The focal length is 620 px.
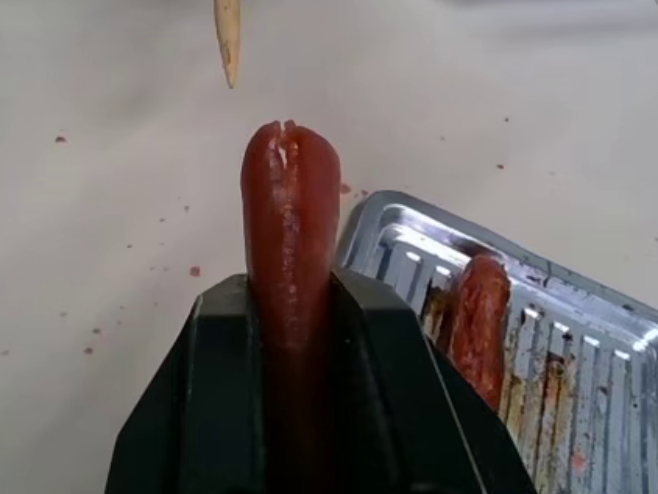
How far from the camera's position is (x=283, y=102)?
0.262m

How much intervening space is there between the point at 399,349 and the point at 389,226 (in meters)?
0.166

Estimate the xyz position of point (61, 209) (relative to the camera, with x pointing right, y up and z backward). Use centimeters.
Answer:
(-9.2, 1.3, -20.3)

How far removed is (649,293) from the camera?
0.263 metres

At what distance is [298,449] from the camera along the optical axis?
0.077 meters

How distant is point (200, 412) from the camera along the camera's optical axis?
0.197 ft

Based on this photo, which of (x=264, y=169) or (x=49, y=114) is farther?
(x=49, y=114)

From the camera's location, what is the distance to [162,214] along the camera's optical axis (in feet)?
0.703

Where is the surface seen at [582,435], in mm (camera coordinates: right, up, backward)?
(83, -63, -214)

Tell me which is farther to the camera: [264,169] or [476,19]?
[476,19]

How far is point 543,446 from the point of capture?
0.685 feet

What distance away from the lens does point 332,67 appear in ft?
0.932

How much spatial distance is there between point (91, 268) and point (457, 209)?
5.76 inches

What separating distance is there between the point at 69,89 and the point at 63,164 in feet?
0.123

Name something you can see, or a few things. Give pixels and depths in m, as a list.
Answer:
- sausage (290, 242): 0.086 m

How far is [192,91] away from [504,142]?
0.144 m

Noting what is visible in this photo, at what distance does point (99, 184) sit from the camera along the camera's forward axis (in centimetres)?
21.3

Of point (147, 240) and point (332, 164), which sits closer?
point (332, 164)
